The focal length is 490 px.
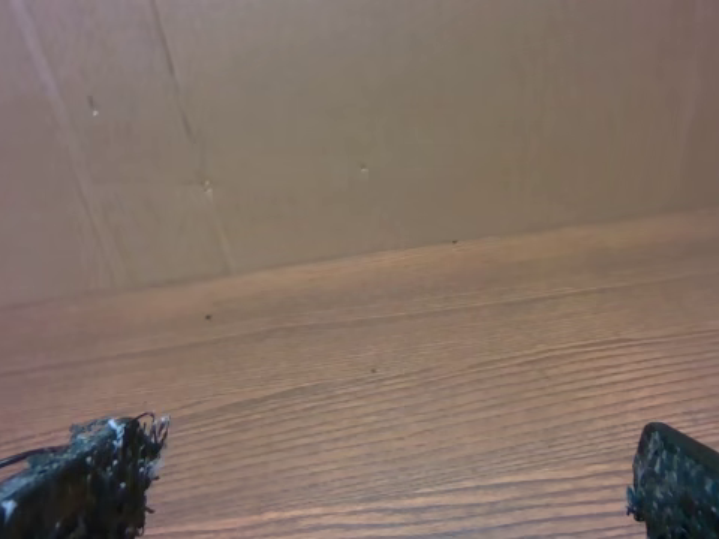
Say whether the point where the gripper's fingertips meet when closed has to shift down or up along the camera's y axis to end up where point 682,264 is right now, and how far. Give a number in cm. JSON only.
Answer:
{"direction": "up", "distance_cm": 4.0}

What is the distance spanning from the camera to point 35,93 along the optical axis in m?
0.571

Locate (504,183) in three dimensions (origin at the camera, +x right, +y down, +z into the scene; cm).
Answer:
(18.4, -10.9, 60.3)

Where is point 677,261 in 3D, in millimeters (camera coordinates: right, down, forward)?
(342, -9, 493)

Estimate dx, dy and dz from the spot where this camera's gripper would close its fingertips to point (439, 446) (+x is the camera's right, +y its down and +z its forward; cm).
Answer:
(4.7, 8.7, 23.3)

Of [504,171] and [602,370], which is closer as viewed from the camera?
[602,370]

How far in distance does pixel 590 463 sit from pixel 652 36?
49.6 cm

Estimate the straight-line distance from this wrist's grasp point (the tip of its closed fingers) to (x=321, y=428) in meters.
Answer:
0.284

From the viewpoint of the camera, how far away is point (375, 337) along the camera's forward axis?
0.461m

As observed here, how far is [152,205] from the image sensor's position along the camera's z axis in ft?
2.042

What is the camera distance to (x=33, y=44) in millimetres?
550

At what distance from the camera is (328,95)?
565 mm

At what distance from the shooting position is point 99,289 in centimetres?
67.0

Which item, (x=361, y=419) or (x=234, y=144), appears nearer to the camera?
(x=361, y=419)

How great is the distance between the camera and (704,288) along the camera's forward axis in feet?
1.437

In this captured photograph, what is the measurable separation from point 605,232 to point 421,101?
28.0cm

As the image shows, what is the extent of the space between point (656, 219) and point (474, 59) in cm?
31.1

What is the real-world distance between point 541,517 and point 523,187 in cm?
43.0

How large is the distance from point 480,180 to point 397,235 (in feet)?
0.415

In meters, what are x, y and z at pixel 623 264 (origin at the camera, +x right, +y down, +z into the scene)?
(0.288, -0.006, 0.506)

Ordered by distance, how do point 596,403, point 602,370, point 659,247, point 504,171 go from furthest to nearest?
1. point 504,171
2. point 659,247
3. point 602,370
4. point 596,403

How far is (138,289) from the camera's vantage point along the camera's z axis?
25.74 inches

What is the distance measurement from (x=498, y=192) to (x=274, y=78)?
30.1 centimetres

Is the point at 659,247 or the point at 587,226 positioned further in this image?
the point at 587,226

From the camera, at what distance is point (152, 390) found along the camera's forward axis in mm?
446

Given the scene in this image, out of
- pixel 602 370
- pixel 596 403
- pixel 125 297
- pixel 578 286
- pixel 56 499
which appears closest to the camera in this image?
pixel 56 499

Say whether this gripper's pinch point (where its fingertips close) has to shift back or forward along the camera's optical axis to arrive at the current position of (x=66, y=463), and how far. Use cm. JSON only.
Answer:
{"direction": "back", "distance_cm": 1.9}
